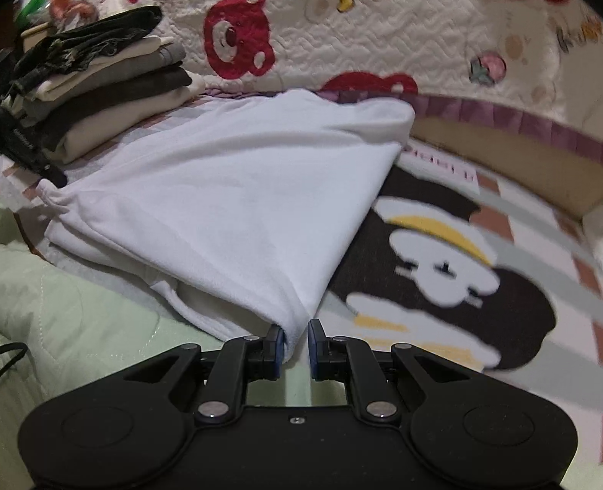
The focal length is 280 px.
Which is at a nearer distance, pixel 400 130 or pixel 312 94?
pixel 400 130

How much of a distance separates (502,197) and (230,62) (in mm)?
626

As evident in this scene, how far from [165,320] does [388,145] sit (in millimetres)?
365

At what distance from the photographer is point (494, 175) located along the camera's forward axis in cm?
42.8

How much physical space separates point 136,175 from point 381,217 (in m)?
0.264

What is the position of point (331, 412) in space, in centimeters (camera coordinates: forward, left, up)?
(5.7, -0.7, -3.8)

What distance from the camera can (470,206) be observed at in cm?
32.8

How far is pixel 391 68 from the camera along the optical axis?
17.07 inches

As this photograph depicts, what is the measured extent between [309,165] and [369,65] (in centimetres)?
32.1

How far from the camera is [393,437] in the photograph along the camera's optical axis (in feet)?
0.155

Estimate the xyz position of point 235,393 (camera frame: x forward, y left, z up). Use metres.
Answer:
(0.061, 0.016, -0.036)

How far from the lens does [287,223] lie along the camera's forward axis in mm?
223

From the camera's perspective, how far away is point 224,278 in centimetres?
16.5

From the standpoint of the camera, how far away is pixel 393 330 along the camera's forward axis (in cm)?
19.0

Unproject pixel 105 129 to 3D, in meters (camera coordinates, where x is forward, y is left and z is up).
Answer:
(0.385, 0.339, 0.210)

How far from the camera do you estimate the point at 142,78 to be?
0.412m

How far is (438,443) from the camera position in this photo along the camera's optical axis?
42mm

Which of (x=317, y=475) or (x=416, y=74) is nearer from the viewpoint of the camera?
(x=317, y=475)

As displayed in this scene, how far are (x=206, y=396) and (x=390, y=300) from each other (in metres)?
0.176

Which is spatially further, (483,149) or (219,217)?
(483,149)

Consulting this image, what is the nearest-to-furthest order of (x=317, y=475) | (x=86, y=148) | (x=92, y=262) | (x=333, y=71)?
(x=317, y=475) → (x=92, y=262) → (x=86, y=148) → (x=333, y=71)

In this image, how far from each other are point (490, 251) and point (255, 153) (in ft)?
0.920

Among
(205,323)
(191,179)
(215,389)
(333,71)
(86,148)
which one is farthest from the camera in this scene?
(333,71)
